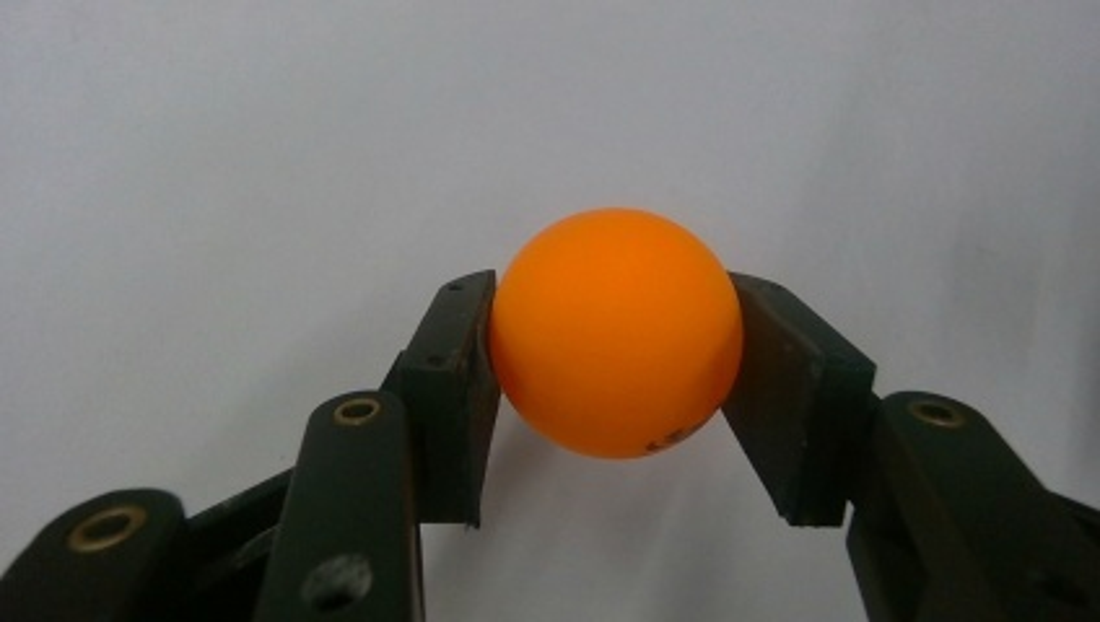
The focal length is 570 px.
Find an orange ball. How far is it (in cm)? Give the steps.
Position in the image: (616, 309)
Opposite edges: (489, 333), (740, 333)
Size in pixels = 740 − 489 = 251 px
Actual size ≈ 4.1 cm
Depth = focal length × actual size / size in pixels = 570 × 4.1 / 251 = 9.3 cm
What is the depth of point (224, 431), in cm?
12.7
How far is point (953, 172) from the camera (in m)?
0.186
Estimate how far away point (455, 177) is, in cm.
16.1
